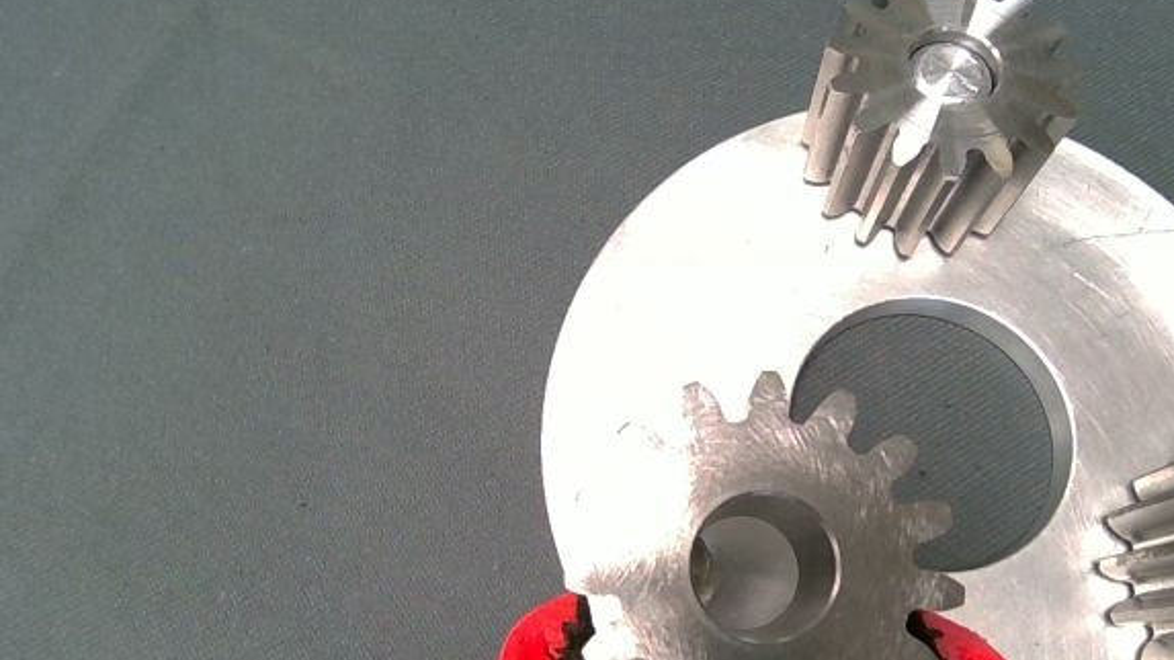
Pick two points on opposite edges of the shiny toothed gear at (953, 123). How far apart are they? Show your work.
Real size ≈ 3.9 cm
Edges: (835, 36), (1029, 180)
Size in pixels = √((1029 - 835)² + (180 - 36)²) = 242 px
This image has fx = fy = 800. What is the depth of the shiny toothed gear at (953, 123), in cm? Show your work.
Depth = focal length · real size / size in pixels = 800 · 3.9 / 242 = 12.9 cm
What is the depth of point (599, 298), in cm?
14.1
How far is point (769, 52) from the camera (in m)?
0.166
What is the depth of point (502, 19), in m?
0.166
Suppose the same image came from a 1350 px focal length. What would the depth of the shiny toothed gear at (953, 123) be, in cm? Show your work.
Depth = focal length · real size / size in pixels = 1350 · 3.9 / 242 = 21.8 cm
